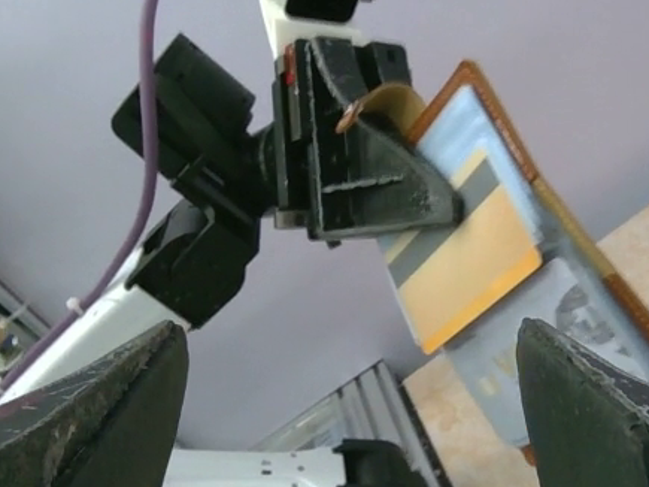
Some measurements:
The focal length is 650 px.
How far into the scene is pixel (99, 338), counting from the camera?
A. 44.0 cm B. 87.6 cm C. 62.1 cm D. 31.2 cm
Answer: A
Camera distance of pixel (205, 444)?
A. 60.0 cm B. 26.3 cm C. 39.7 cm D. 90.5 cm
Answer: D
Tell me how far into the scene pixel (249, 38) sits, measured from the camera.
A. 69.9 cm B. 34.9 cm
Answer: A
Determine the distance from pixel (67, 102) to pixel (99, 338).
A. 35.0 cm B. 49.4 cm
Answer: A
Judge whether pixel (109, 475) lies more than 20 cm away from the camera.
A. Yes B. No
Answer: B
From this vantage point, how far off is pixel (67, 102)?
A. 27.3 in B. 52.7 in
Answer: A
